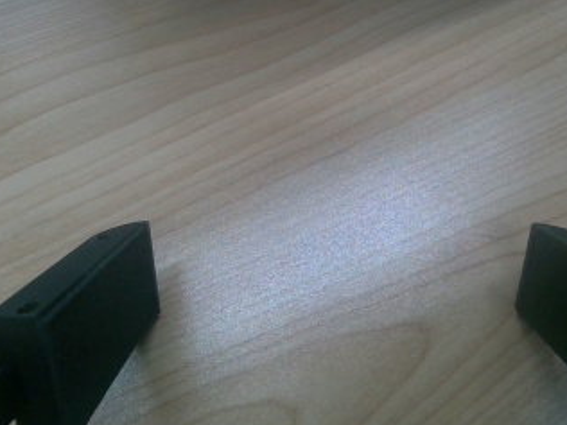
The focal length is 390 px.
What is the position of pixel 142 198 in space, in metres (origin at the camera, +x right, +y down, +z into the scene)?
(-0.048, -0.005, 0.135)

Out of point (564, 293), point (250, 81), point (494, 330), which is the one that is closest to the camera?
point (564, 293)

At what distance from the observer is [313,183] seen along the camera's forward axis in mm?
134

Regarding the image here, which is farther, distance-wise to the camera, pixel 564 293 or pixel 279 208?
pixel 279 208

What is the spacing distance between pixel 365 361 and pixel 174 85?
0.424ft

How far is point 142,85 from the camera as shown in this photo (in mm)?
165

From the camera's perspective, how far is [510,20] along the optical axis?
169 millimetres

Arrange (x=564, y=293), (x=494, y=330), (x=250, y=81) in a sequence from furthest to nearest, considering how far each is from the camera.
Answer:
(x=250, y=81) → (x=494, y=330) → (x=564, y=293)

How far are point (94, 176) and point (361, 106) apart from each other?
104 millimetres

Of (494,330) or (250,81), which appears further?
(250,81)

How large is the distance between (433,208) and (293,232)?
4.7cm

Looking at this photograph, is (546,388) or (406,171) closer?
(546,388)

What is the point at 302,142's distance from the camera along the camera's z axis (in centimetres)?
14.2

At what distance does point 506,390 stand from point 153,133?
0.476 ft

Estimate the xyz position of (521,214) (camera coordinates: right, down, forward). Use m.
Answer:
(0.080, 0.001, 0.127)

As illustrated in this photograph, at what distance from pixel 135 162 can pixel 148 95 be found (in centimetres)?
3.3

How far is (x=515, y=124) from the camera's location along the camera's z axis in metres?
0.144

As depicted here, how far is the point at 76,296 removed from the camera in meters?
0.068

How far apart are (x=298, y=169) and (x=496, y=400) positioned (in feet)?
0.300

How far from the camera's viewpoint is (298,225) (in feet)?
0.428

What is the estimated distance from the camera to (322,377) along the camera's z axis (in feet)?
0.352

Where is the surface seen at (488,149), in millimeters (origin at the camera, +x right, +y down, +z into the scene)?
(74, -23, 136)

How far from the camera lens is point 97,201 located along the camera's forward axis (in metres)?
0.135
